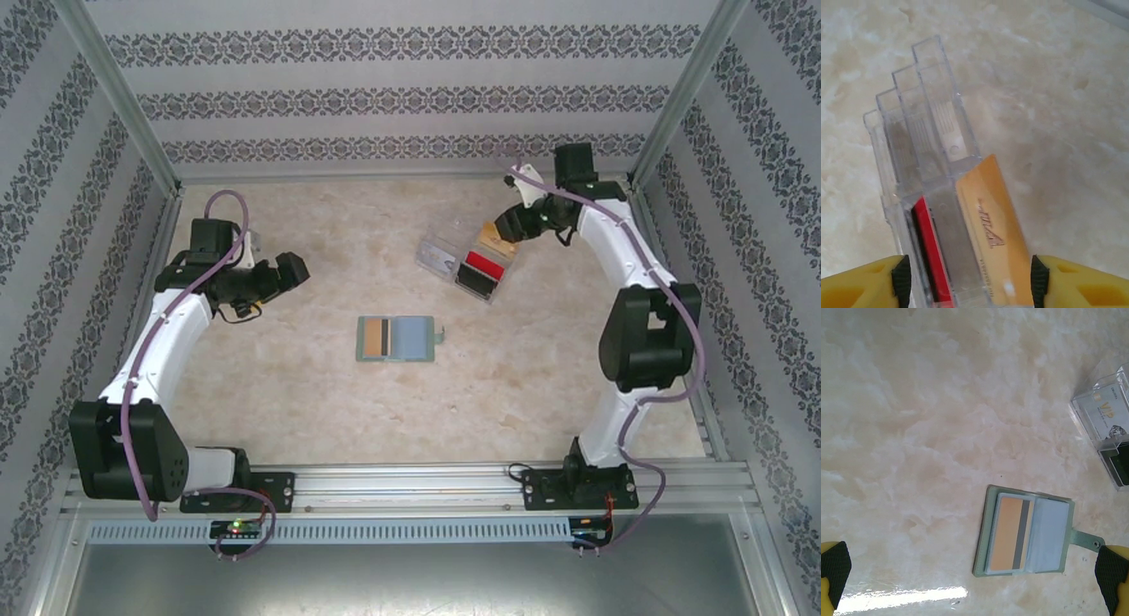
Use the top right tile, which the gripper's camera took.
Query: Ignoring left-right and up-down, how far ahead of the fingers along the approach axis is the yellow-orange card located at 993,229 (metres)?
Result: The yellow-orange card located at 993,229 is 0.065 m ahead.
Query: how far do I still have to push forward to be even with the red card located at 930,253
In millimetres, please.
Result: Approx. 81 mm.
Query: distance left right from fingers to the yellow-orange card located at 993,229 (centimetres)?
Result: My estimate is 1.5 cm right.
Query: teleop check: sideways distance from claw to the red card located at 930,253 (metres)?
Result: My estimate is 0.029 m left.
